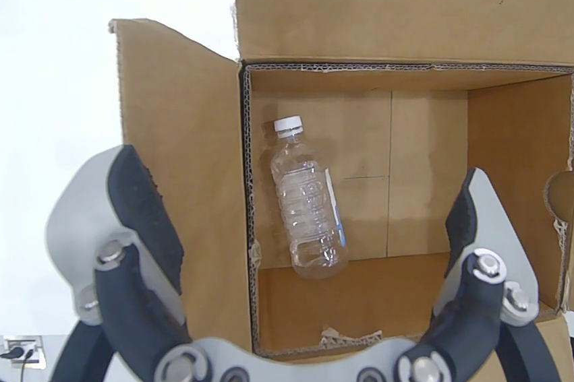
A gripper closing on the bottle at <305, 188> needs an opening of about 6.4 cm.
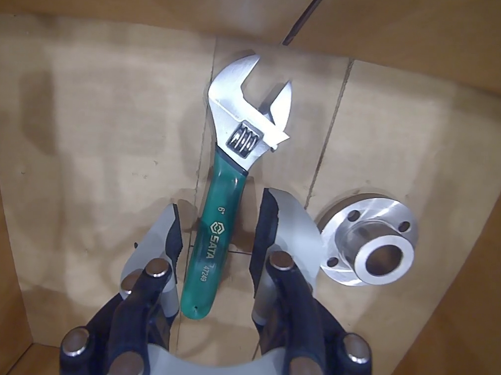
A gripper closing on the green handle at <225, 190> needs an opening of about 1.9 cm.
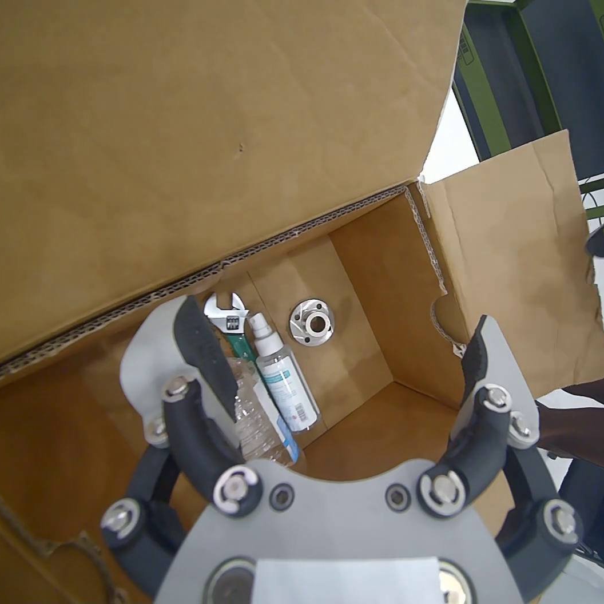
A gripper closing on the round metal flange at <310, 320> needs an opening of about 5.2 cm.
